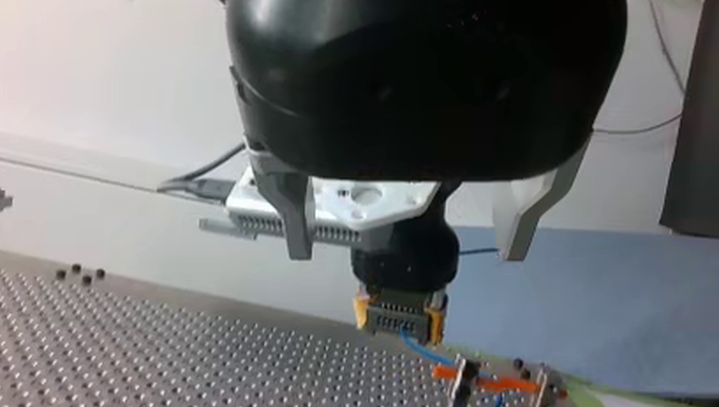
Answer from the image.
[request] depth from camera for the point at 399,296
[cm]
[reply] Roughly 36.3 cm from the viewpoint.
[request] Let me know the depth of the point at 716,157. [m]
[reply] Maybe 1.101 m.
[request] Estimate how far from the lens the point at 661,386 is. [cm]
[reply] The depth is 62.8 cm.
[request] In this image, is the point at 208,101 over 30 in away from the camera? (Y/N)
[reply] Y
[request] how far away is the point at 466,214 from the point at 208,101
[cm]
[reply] Looks like 63.6 cm.
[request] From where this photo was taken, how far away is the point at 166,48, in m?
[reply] 1.224 m, roughly.
